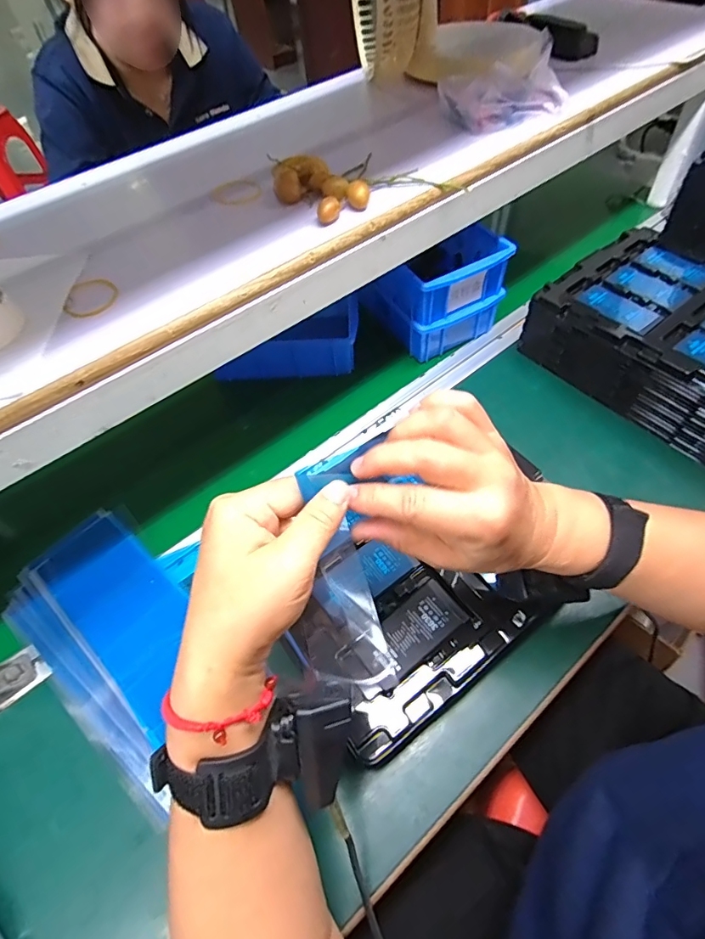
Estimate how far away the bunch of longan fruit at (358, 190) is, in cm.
45.0
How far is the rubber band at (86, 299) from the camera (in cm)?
36.8
